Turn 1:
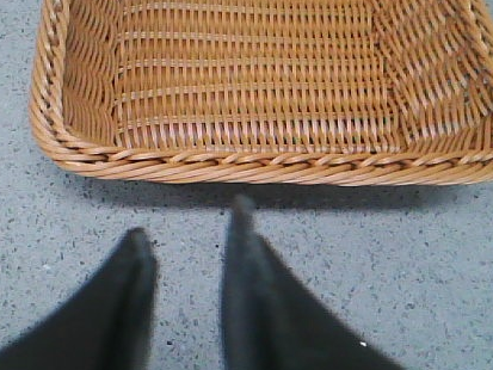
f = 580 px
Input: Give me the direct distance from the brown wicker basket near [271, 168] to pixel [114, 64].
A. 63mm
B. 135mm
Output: B
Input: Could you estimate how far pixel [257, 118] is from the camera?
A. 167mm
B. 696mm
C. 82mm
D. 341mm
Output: D
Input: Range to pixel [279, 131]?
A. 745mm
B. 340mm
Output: B
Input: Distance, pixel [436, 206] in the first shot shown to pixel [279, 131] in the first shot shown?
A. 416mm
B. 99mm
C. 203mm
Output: B
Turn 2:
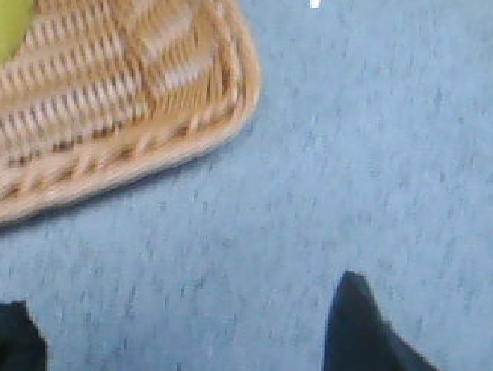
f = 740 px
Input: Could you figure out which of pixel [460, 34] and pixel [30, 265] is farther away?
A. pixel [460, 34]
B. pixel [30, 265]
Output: A
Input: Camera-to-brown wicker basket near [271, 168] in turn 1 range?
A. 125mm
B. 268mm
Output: B
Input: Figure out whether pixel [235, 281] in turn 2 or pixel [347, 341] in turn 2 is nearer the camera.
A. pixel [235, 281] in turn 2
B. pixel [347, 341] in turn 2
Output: B
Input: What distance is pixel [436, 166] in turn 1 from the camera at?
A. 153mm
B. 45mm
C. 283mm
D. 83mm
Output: C
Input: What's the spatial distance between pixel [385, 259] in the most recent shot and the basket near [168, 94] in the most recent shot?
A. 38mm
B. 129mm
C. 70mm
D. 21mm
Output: B
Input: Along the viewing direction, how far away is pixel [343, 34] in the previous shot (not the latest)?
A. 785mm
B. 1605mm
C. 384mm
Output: C
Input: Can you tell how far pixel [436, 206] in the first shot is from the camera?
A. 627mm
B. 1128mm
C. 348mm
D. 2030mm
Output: C
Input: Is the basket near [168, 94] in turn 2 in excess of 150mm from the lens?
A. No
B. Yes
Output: B
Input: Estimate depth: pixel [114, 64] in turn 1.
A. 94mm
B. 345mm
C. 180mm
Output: B
